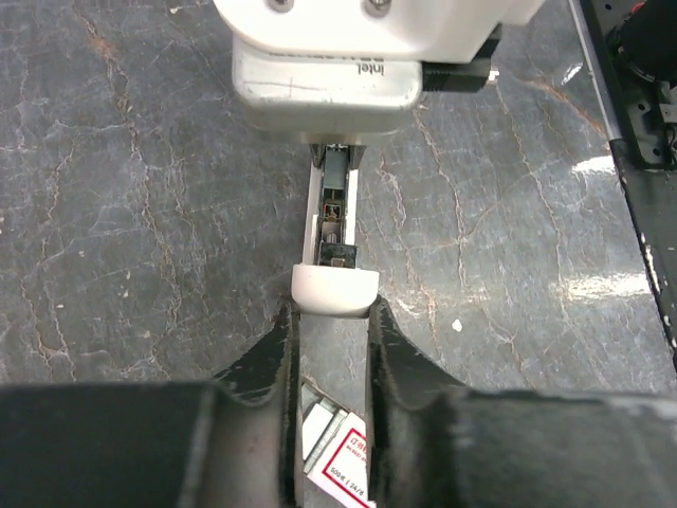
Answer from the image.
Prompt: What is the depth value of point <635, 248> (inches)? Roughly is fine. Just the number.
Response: 12

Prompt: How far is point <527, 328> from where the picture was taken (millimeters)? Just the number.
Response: 264

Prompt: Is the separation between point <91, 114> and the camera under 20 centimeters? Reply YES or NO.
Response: NO

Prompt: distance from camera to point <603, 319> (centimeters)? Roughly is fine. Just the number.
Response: 27

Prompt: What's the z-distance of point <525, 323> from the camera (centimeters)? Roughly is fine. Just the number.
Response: 26

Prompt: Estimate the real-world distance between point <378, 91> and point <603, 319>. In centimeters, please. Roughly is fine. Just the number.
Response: 26

